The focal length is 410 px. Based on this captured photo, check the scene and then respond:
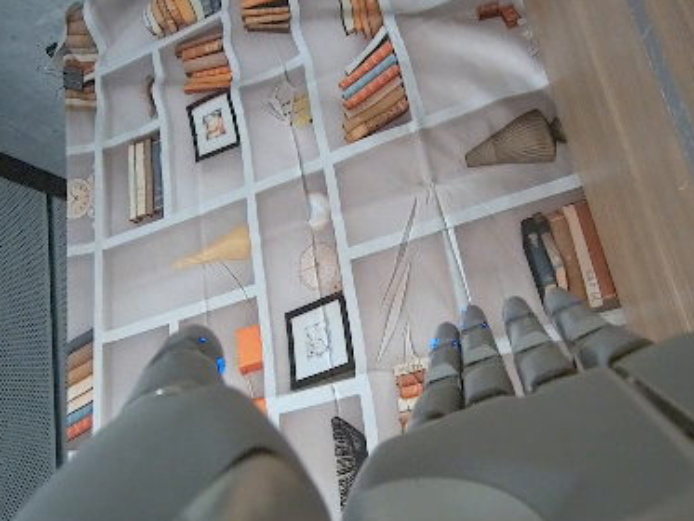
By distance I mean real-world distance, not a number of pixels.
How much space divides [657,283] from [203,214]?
0.667 meters

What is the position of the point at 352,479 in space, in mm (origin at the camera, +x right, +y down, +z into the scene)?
(9, 260, 525)

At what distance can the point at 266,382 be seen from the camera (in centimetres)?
61.4

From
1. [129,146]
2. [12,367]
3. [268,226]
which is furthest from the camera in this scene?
[12,367]

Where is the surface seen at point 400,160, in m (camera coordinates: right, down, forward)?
(0.084, -0.133, 0.616)

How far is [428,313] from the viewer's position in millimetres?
537

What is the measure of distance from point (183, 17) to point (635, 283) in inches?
36.04

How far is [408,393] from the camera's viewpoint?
522 millimetres

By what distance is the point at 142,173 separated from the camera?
84.8 centimetres

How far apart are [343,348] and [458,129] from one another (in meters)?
0.330

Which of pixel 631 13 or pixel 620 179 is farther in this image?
pixel 620 179

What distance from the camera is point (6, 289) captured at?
1.450 metres

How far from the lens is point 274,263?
665 mm

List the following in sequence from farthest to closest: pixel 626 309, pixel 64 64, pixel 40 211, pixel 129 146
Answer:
1. pixel 40 211
2. pixel 64 64
3. pixel 129 146
4. pixel 626 309

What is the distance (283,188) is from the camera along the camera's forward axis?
27.41 inches

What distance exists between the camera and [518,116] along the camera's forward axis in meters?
0.556

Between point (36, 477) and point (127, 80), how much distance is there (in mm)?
1095

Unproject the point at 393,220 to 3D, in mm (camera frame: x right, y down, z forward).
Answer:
(70, -52, 596)

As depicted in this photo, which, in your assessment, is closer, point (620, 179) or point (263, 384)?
point (620, 179)

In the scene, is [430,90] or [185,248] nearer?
[430,90]

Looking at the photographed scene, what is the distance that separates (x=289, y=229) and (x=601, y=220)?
0.442 m

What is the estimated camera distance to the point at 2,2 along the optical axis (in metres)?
1.143

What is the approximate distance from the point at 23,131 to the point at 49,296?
0.467m
